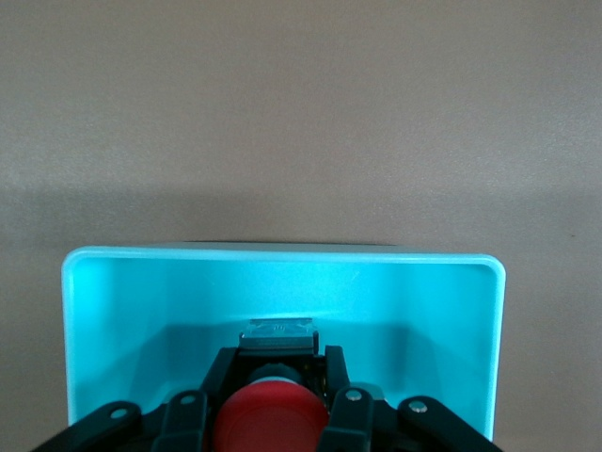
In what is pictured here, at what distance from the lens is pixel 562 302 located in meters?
0.20

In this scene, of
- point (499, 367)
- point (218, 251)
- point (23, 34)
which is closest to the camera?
point (218, 251)

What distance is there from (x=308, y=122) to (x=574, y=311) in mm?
176

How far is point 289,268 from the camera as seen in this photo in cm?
18.6

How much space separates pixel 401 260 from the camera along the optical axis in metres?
0.12

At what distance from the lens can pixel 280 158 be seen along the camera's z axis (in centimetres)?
18.1

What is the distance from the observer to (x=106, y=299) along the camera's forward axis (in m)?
0.13

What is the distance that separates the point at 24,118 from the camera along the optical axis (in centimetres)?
17.4

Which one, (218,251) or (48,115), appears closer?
(218,251)

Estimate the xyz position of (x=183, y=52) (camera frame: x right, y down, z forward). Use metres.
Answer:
(-0.058, -0.086, 0.175)

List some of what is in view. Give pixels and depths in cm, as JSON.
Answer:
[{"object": "cyan bin", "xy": [283, 287], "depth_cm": 18.7}, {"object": "red button", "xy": [268, 425], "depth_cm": 10.7}]

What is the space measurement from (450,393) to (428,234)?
0.251 feet

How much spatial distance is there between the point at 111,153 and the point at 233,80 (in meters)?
0.07

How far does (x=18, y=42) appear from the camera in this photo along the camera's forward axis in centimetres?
17.1

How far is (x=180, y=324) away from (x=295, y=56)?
0.480 feet

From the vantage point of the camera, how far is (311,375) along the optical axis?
0.14m

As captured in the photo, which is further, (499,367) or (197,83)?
(499,367)

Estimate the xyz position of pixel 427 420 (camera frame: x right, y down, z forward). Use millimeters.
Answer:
(35, 54, 102)
